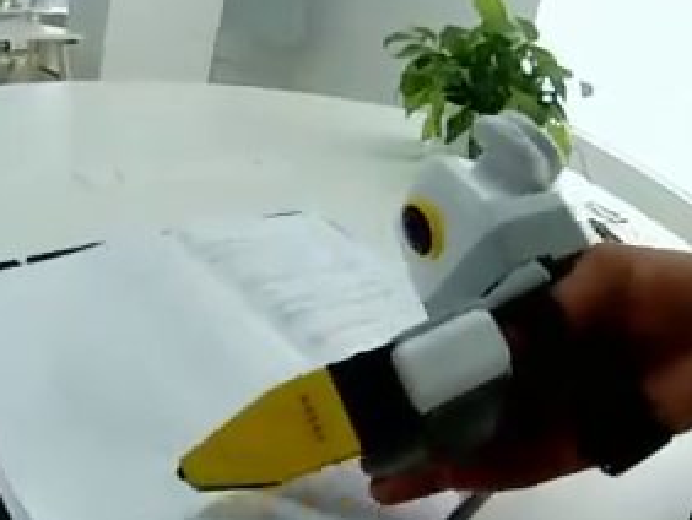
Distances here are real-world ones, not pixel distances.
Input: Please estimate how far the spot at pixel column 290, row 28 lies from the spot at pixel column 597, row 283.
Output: 341.7cm
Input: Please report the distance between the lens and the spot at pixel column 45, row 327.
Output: 26.4cm
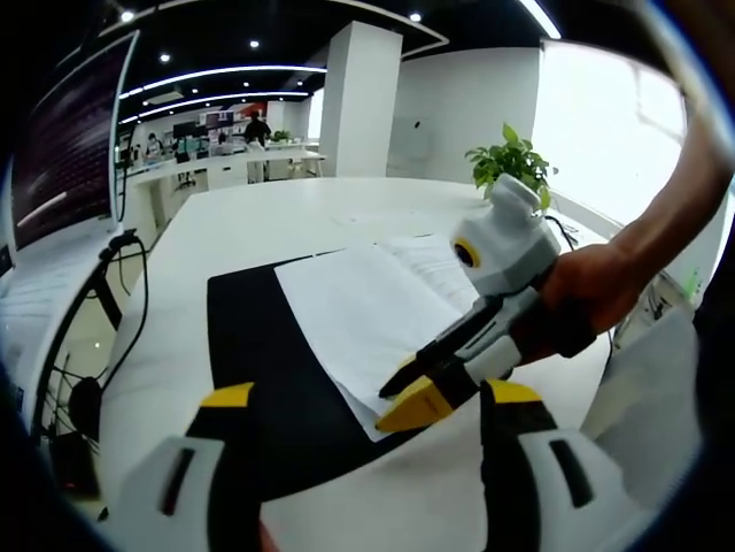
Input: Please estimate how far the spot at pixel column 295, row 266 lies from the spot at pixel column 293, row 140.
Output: 597.5cm
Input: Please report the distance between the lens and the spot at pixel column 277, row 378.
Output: 20.2cm
